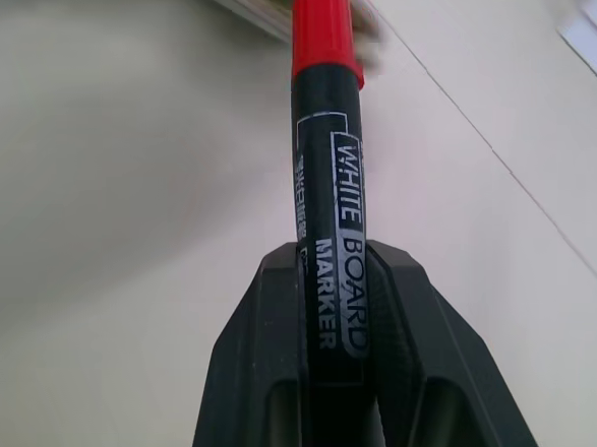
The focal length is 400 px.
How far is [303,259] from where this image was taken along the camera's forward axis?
84mm

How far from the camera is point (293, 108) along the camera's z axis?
9.7 centimetres

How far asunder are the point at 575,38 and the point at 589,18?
1.9 cm

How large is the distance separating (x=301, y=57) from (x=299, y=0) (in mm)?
19

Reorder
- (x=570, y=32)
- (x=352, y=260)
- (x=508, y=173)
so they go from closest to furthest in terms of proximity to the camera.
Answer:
(x=352, y=260), (x=508, y=173), (x=570, y=32)

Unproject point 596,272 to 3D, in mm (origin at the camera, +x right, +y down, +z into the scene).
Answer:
(229, 38, 309)

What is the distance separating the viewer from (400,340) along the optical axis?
2.45 inches

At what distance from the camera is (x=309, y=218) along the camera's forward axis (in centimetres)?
8.5

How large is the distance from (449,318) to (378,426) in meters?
0.03

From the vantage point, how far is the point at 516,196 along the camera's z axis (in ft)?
0.98

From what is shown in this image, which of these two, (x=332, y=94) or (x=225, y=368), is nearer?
(x=225, y=368)

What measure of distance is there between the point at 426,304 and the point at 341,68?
0.193 ft

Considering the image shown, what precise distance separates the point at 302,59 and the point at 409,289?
62 mm

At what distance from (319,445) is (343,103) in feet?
0.23

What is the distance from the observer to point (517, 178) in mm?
306

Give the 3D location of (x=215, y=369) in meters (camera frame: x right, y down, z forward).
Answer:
(-0.013, 0.022, 0.061)

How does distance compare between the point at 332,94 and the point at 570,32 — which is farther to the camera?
the point at 570,32

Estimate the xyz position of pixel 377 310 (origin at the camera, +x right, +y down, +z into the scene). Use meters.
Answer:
(0.015, 0.016, 0.074)

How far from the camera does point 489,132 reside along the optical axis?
0.31 m

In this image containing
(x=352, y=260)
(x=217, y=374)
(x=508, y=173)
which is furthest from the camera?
(x=508, y=173)

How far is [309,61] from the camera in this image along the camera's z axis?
96mm

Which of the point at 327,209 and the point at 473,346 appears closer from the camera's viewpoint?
the point at 473,346

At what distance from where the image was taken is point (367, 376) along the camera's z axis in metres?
0.07
